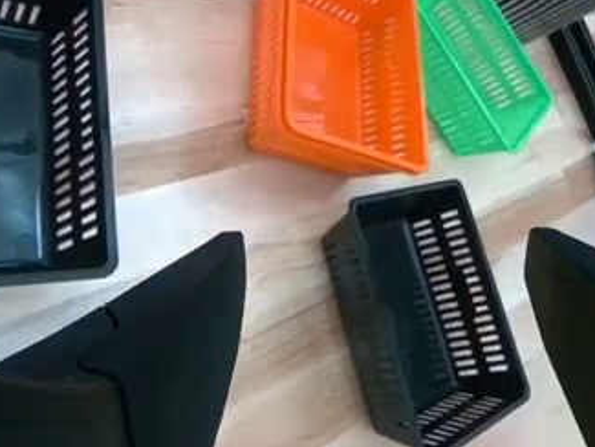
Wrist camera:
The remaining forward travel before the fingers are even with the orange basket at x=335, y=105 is 13 in.
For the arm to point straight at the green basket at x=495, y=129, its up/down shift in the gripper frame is 4 in down.
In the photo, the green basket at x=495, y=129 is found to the right of the gripper.
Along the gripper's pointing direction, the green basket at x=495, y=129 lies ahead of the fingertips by 14 in.
